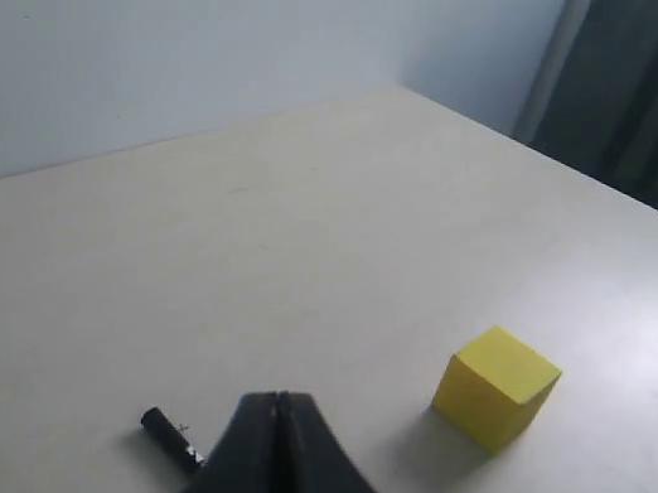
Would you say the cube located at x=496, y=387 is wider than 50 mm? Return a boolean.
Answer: true
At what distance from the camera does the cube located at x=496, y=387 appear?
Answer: 446 mm
